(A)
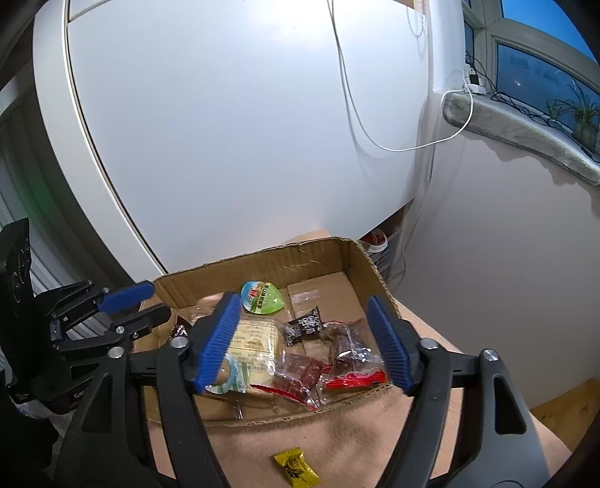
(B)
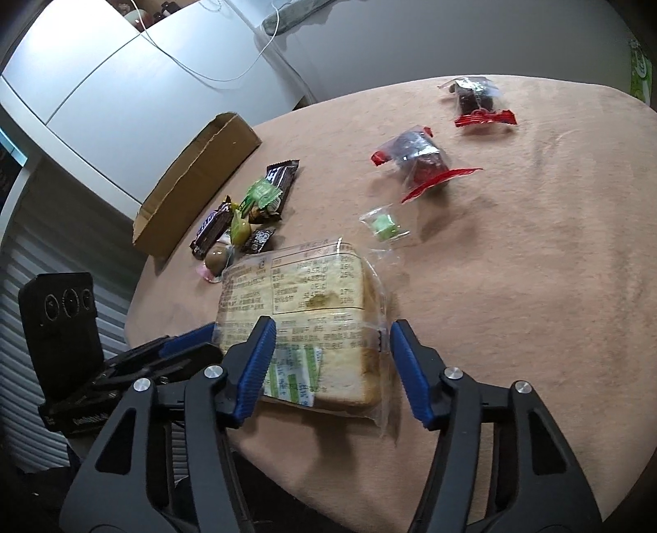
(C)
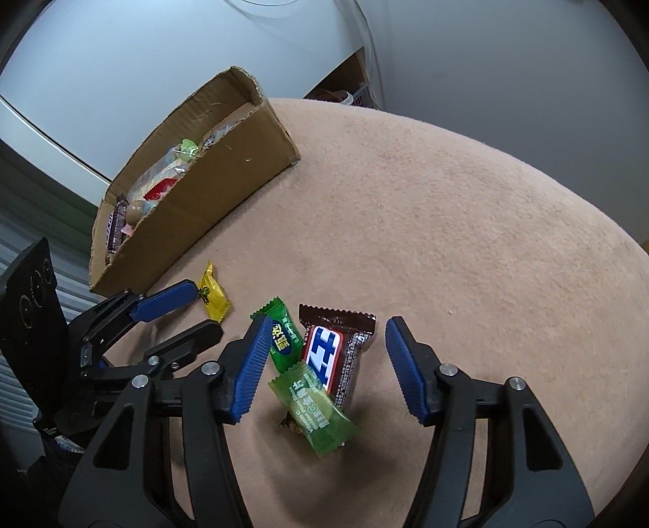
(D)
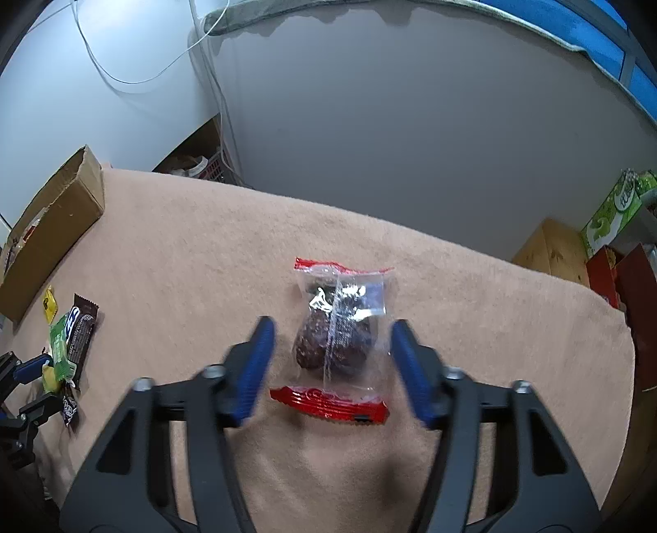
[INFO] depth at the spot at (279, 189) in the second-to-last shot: 19.3 centimeters.
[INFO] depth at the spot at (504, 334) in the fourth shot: 12.0 centimeters.
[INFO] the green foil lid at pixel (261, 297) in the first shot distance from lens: 25.9 centimeters.
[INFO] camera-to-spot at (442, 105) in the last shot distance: 40.5 centimeters.
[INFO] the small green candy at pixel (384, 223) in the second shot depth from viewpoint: 15.8 centimeters.
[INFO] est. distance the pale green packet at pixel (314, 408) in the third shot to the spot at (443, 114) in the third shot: 71.9 centimeters.
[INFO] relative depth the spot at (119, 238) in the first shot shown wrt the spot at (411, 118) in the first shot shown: -22.5 centimeters.
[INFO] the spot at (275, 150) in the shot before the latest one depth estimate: 17.9 centimeters.
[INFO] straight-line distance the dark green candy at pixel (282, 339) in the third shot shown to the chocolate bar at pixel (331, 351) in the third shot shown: 3.8 centimeters.
